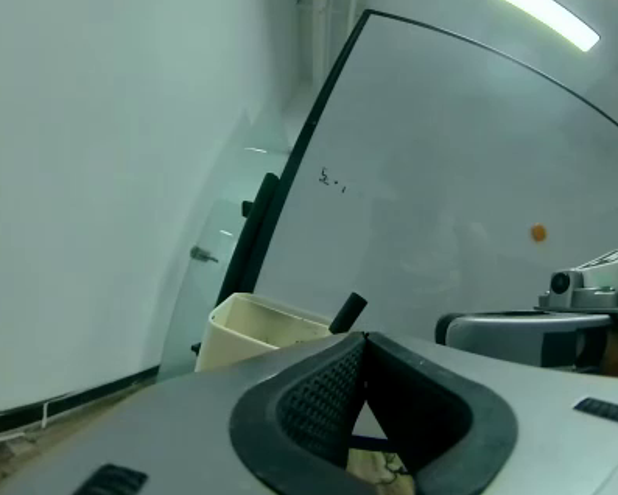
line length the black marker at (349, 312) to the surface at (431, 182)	266 mm
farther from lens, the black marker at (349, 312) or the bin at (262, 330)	The bin
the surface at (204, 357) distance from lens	213 mm
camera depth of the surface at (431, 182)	338 mm
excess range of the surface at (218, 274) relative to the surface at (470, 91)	1648 mm
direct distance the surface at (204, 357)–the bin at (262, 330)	69 mm
